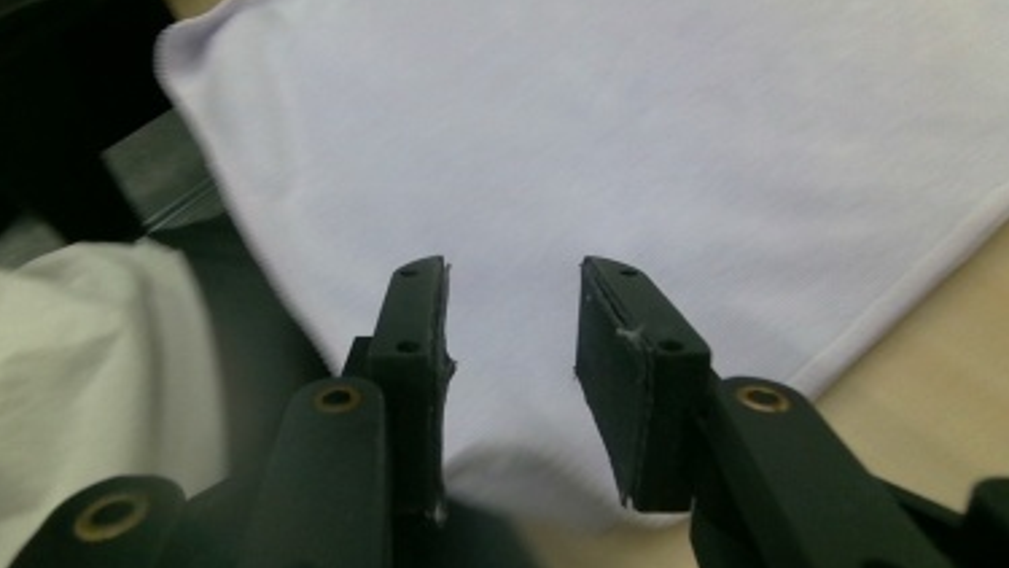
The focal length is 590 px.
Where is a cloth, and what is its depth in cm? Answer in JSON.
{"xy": [730, 117], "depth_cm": 21.7}
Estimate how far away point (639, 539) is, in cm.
15.0
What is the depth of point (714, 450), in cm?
6.7
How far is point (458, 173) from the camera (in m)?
0.244
